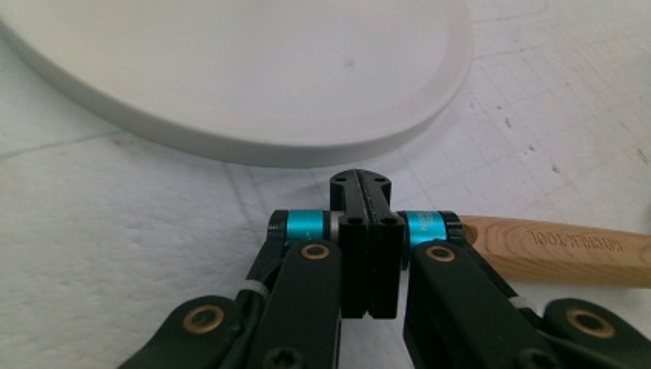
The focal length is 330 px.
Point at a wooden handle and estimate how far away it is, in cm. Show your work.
Pixel: (541, 251)
Edge pixels: (552, 282), (557, 224)
Span in pixels = √((557 - 552)² + (282 - 224)²) = 58 px
True span ≈ 1.9 cm
Distance from the camera = focal length × true span / span in pixels = 330 × 1.9 / 58 = 10.8 cm
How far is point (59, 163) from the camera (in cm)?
9.4
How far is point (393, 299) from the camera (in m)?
0.078
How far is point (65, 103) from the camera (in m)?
0.102
